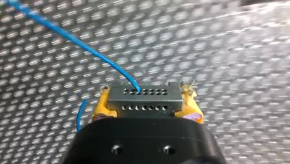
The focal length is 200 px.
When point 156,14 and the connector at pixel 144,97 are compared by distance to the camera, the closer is the connector at pixel 144,97.
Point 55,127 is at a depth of 12.4 inches.
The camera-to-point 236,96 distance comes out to 10.7 inches.
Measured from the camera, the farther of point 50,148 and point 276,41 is point 50,148.
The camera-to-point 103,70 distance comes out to 11.0 inches.
